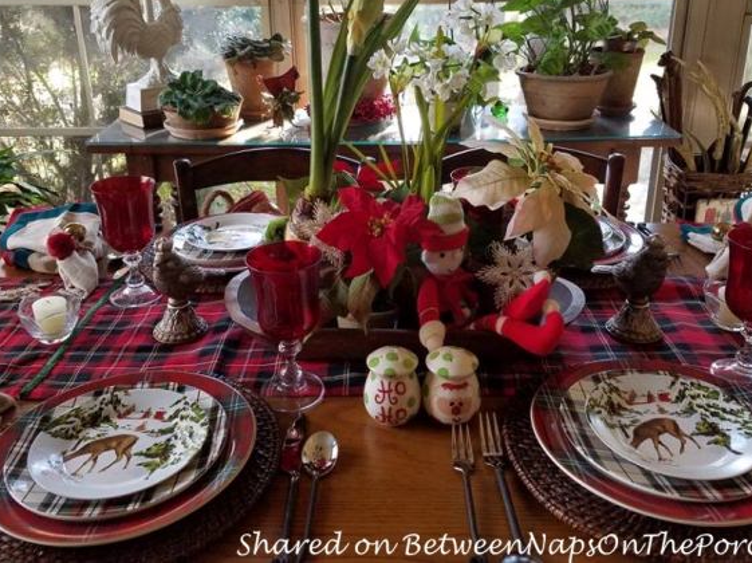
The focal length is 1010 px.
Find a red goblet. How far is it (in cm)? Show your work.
Position in the image: (288, 317)
Edges: (283, 241), (295, 410)
Size in the image = √((295 - 283)² + (410 - 241)²) = 169 px
True size ≈ 19.1 cm
Depth = focal length × true size / size in the image = 1010 × 19.1 / 169 = 114.1 cm
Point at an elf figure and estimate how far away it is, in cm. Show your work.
Position in the image: (463, 295)
Edges: (421, 244), (550, 351)
Size in the image = √((550 - 421)² + (351 - 244)²) = 168 px
True size ≈ 19.3 cm
Depth = focal length × true size / size in the image = 1010 × 19.3 / 168 = 116.0 cm
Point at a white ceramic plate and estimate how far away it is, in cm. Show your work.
Position in the image: (118, 441)
Edges: (27, 467), (208, 416)
Size in the image = √((208 - 27)² + (467 - 416)²) = 188 px
True size ≈ 20.1 cm
Depth = focal length × true size / size in the image = 1010 × 20.1 / 188 = 108.0 cm
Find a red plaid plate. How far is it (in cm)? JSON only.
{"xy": [123, 526], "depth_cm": 96.3}
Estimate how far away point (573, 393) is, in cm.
114.0
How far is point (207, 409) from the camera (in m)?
1.123
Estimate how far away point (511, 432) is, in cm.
109.6
